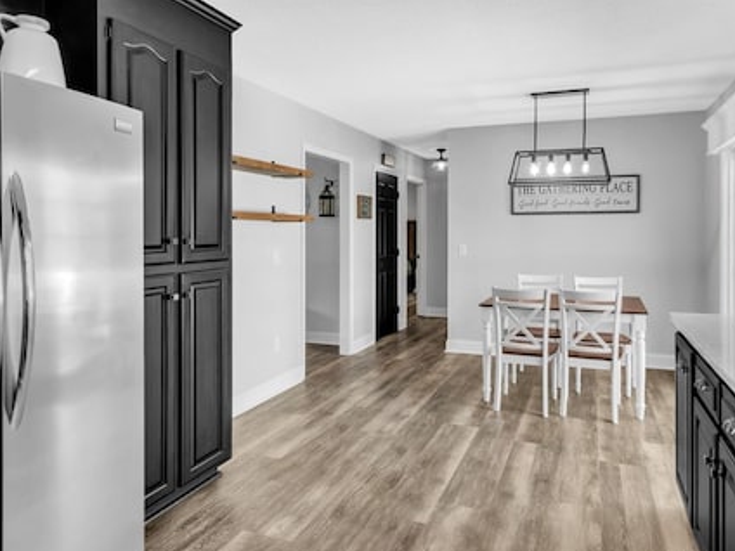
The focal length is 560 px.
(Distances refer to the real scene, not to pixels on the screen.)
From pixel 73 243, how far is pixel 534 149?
4698 millimetres

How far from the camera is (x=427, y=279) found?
8.77 meters

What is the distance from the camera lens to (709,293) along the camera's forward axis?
4931 millimetres

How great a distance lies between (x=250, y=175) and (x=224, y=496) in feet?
7.70

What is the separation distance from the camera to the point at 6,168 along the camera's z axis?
66.7 inches

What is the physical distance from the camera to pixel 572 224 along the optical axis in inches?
220

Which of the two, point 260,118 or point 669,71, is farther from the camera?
point 260,118

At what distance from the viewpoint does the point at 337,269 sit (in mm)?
6490

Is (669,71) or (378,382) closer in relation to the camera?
(669,71)

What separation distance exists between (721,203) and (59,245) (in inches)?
188

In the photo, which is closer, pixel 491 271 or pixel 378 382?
pixel 378 382

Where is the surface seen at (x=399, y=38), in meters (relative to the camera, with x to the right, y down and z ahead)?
(0.19, -1.38, 3.18)

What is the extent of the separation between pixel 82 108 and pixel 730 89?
14.5ft

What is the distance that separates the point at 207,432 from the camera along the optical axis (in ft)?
9.72

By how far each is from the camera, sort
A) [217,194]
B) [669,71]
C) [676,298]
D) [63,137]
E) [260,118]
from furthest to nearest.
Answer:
[676,298] > [260,118] > [669,71] > [217,194] > [63,137]

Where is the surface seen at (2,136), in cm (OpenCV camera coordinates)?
(-105, -41, 168)

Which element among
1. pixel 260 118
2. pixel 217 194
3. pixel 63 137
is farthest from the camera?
pixel 260 118

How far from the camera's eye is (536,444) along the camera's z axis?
11.5 feet

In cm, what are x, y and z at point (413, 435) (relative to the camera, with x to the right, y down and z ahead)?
(31, 103, 371)

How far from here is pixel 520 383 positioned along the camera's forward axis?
193 inches

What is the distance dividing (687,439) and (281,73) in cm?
333

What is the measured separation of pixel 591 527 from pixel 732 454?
109 cm

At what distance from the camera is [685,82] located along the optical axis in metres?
3.98
